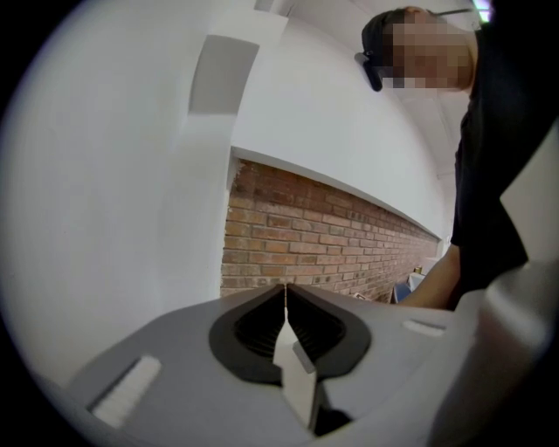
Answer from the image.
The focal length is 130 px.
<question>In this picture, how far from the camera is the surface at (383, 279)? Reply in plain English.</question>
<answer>The camera is separated from the surface at (383, 279) by 1.018 m.</answer>
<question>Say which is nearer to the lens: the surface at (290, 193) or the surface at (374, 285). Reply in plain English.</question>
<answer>Of the surface at (290, 193) and the surface at (374, 285), the lower depth value goes to the surface at (290, 193).</answer>
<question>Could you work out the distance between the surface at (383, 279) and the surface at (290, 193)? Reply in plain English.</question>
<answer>In the real scene, the surface at (383, 279) and the surface at (290, 193) are separated by 1.232 m, point to point.</answer>
